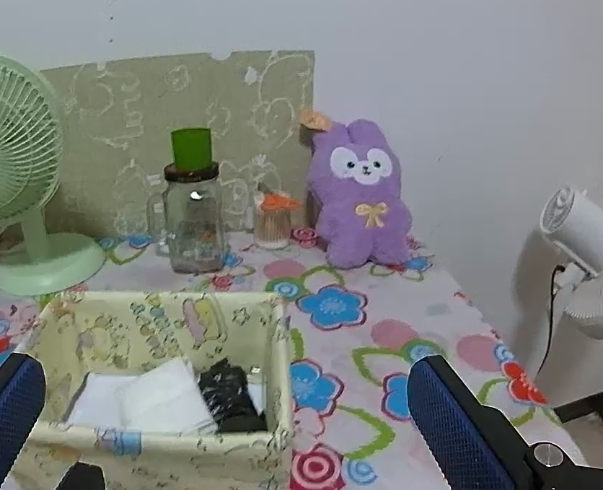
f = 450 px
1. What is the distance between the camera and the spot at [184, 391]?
Close to 317 mm.
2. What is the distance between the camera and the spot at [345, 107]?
Close to 669 mm.
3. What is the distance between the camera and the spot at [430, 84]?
Close to 673 mm.
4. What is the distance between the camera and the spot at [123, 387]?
Close to 333 mm.
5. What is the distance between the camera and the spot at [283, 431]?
Close to 227 mm.
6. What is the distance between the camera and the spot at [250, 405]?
Close to 324 mm.
